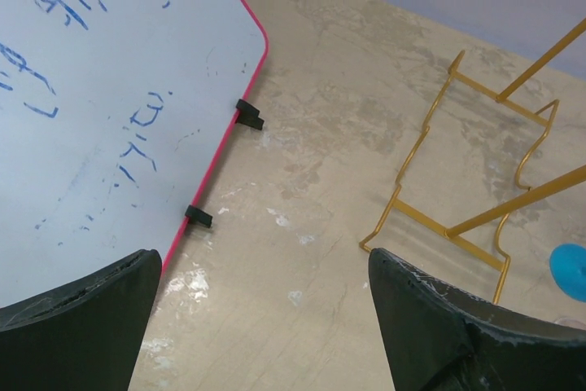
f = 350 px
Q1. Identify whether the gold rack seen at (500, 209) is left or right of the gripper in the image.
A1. right

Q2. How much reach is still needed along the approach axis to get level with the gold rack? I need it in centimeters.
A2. approx. 12.3 cm

